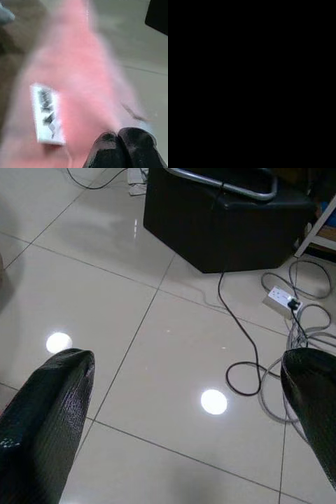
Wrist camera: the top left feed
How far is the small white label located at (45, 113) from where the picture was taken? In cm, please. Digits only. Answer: 13
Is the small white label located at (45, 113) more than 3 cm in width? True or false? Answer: false
